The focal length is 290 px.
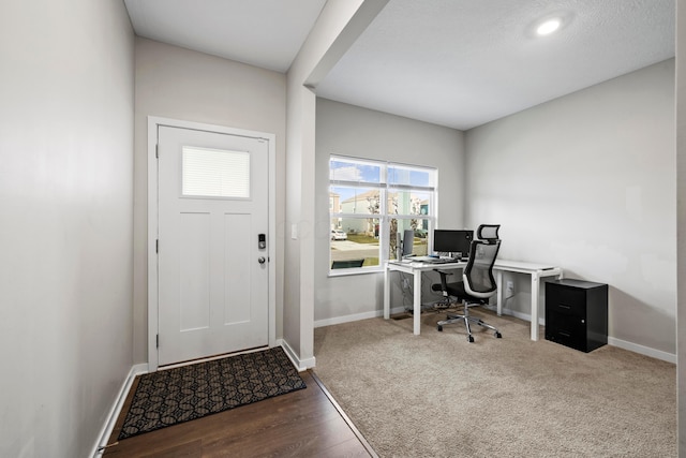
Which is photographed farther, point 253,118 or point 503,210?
point 503,210

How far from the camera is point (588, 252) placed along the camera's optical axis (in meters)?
3.29

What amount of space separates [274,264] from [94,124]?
1747mm

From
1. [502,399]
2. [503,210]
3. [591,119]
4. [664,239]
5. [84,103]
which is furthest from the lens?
[503,210]

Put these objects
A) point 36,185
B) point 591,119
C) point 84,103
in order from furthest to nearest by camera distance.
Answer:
point 591,119, point 84,103, point 36,185

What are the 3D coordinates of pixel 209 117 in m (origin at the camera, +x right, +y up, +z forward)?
(-1.21, 1.01, 2.64)

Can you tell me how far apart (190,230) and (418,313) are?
8.21 ft

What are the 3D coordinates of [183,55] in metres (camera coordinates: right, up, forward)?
(-1.40, 1.52, 2.56)

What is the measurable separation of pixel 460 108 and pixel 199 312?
389 centimetres

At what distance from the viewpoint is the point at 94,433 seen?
158 centimetres

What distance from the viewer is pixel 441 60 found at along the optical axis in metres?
2.76

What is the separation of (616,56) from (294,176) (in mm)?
3134

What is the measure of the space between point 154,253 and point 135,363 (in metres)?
0.90

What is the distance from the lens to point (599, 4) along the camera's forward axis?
6.71ft

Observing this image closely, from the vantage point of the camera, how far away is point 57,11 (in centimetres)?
112

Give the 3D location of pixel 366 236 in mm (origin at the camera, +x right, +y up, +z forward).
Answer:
(318, -103, 4023)

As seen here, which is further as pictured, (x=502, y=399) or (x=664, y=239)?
(x=664, y=239)

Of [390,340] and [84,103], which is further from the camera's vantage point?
[390,340]

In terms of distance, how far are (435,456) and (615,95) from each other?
381 centimetres

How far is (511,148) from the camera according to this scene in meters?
4.07

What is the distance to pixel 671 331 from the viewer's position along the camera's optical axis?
2.69 meters

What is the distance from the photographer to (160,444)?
1.66m

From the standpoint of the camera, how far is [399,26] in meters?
2.30
